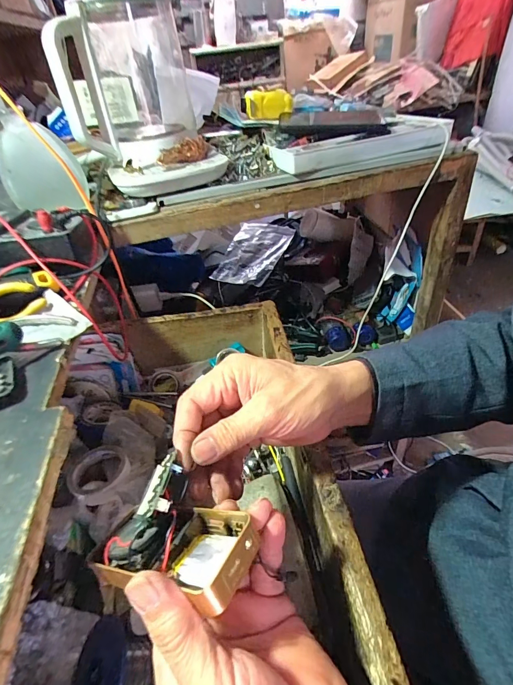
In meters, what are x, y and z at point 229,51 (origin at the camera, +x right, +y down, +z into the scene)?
(-0.152, -1.609, 1.993)

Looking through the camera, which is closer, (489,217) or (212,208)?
(212,208)

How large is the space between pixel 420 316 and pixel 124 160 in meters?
0.593

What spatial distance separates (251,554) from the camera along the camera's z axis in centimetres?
19.8

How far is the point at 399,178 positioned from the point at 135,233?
38.6 centimetres

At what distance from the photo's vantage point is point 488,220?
1.589 metres

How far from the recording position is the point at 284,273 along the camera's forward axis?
0.878m

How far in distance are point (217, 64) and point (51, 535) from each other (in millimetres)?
2558

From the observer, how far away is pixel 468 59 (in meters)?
2.037

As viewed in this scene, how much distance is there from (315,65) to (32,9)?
1.753 metres

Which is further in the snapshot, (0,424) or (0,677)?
(0,424)

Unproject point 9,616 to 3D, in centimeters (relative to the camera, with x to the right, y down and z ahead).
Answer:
(-11.9, 13.2, 17.4)

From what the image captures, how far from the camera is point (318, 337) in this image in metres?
0.811

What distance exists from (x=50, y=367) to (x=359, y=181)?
1.509 feet

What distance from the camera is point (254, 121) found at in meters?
0.580

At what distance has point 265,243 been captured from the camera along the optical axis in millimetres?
891

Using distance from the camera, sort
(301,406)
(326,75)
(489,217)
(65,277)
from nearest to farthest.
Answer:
(301,406), (65,277), (489,217), (326,75)

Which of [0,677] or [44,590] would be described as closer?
[0,677]

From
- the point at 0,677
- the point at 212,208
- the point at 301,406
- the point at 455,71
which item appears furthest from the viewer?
the point at 455,71

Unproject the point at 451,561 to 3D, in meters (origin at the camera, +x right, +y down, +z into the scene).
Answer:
(0.186, 0.208, 0.343)

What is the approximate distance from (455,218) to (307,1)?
81.88 inches

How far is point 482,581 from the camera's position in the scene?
1.026 ft

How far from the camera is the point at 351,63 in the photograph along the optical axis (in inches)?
90.41
